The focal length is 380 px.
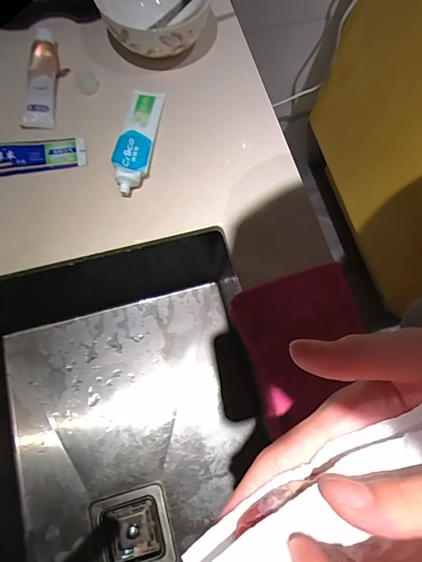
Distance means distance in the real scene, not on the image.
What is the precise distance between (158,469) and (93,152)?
1.572 feet

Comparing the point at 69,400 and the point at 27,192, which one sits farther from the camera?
the point at 69,400

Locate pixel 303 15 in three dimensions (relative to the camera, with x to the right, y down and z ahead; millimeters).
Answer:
(199, -573, 817)

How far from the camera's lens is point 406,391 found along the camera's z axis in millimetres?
172

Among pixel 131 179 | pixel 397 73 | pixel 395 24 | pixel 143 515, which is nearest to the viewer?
pixel 131 179

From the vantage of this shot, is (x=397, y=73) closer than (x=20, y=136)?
No

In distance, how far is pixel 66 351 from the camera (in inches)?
25.38

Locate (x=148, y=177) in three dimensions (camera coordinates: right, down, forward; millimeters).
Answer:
(-79, -131, 482)

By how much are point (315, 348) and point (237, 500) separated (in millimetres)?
73

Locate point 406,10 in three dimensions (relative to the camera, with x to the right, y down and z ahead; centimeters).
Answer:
(45.3, -62.6, 87.6)

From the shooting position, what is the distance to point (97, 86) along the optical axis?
0.543 meters

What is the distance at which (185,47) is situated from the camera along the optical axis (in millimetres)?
524

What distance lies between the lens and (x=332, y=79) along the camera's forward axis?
39.32 inches

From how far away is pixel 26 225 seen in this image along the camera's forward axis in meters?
0.461

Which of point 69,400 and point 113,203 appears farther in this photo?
point 69,400

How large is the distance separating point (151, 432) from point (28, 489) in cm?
20.2

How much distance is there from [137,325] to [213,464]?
0.258m

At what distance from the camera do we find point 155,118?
497mm

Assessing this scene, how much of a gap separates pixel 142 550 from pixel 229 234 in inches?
19.46

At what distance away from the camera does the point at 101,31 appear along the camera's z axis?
0.589 m

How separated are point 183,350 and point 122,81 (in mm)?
426

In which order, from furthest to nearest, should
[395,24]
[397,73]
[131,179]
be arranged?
[397,73], [395,24], [131,179]

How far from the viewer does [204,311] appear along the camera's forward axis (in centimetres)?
67.1
